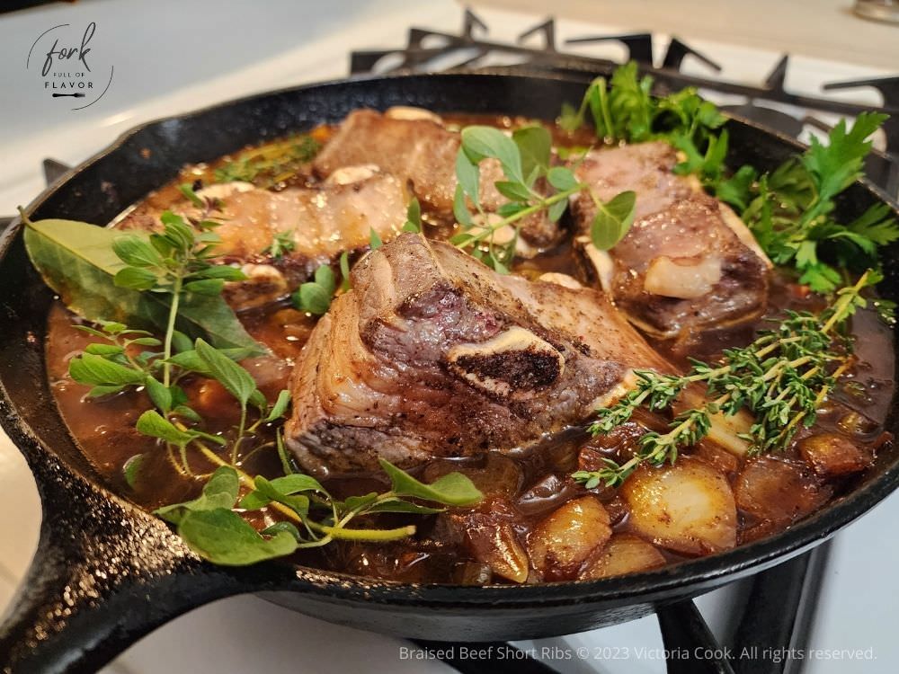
**Question:** How far into the scene is the surface at (748, 507), counting from the camera in millimetres? Roughly is fine.
**Answer:** 287

**Question:** What is the depth value of the bay leaf at (103, 300) in millimetres? Roughly is fine.
**Answer:** 326

**Question:** What's the distance from my viewpoint to the surface at (391, 459) in millimetres? Roughly is fine.
**Answer:** 293

